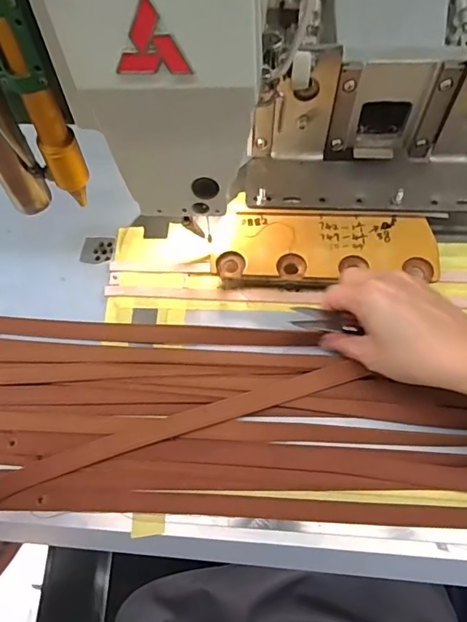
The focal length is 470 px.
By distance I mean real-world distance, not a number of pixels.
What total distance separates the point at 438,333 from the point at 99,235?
30.7cm

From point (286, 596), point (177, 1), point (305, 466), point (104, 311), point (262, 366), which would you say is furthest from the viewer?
point (286, 596)

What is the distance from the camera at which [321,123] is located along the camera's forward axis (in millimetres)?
418

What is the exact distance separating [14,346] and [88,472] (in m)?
0.135

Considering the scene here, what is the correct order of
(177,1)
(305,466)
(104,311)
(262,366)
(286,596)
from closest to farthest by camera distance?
(177,1)
(305,466)
(262,366)
(104,311)
(286,596)

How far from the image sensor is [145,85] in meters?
0.263

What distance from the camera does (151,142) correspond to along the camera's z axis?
30.4 cm

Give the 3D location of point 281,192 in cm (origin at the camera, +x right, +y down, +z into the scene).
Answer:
(3.9, -9.3, 42.3)

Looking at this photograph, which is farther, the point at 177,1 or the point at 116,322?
the point at 116,322

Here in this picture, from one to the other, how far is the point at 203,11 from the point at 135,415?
0.251 m

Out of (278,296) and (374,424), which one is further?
(278,296)

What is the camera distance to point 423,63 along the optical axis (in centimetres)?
39.2

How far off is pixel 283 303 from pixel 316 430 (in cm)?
11.4

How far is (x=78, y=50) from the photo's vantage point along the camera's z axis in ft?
0.824

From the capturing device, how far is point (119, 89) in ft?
0.871

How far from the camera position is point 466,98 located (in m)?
0.395

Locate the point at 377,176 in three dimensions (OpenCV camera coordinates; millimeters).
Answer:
(121, -108, 437)

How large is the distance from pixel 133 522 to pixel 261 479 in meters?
0.100

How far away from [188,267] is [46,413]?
0.175 metres

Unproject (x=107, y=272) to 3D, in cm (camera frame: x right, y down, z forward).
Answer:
(-11.6, -3.0, 43.1)

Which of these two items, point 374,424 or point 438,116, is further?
point 438,116

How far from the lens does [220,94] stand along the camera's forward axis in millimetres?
269

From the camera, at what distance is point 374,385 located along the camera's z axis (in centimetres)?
35.3
